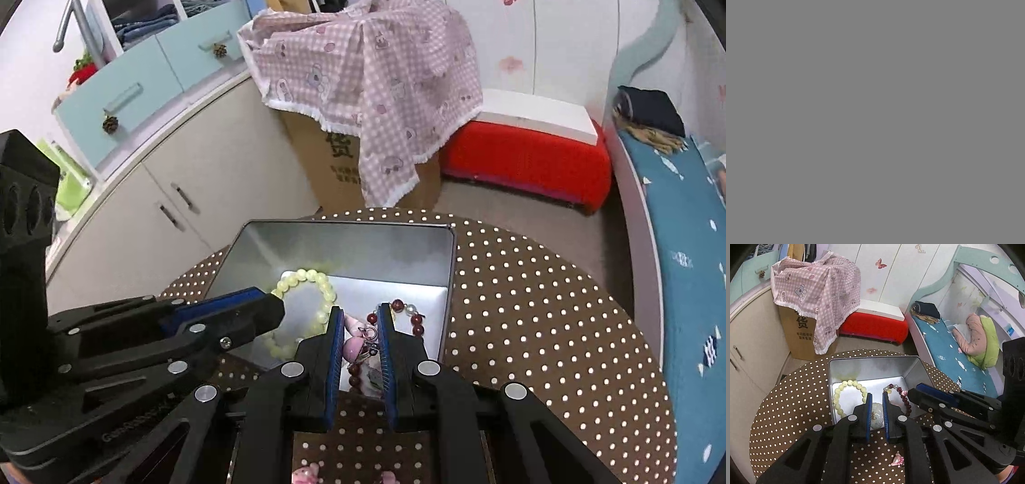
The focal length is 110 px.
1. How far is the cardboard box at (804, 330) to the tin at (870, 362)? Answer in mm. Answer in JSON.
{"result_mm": 833}
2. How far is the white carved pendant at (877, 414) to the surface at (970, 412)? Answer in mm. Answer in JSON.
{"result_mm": 137}
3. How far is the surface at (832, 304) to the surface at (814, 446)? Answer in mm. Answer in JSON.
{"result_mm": 707}
